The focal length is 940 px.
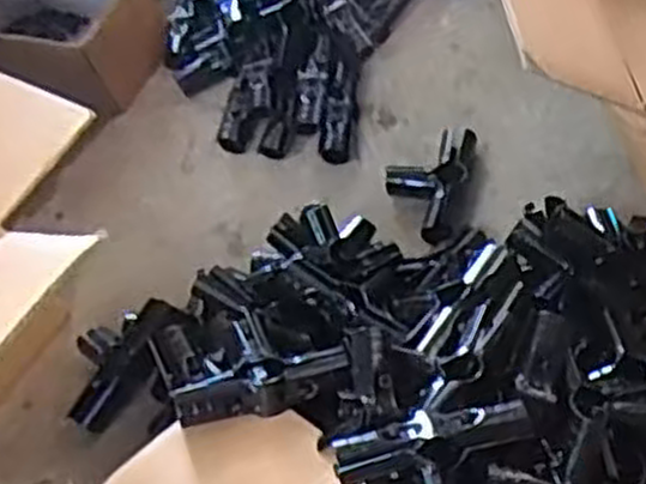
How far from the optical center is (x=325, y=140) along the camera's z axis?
1053mm

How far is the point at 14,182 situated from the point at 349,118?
0.348 metres

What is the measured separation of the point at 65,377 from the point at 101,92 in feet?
1.069

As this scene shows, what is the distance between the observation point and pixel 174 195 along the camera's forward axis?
1.069m

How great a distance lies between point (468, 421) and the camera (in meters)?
0.617

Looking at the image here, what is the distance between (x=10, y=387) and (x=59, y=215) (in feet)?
0.731

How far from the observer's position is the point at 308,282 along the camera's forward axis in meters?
0.803

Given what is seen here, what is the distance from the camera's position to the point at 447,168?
964 mm

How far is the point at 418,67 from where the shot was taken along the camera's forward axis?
3.643ft

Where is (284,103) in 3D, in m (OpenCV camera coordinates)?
(-0.037, -0.150, 1.076)

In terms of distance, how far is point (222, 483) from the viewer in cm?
68.2

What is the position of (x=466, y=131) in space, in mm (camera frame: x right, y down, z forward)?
(152, -117, 995)

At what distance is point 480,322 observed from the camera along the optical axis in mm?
720

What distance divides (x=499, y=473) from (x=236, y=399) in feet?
0.690

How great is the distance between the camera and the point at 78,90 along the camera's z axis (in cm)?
109.8

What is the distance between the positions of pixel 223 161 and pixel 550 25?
1.371 feet

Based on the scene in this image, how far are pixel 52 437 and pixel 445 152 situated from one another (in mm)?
472

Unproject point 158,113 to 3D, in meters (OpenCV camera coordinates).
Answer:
(-0.183, -0.147, 1.171)
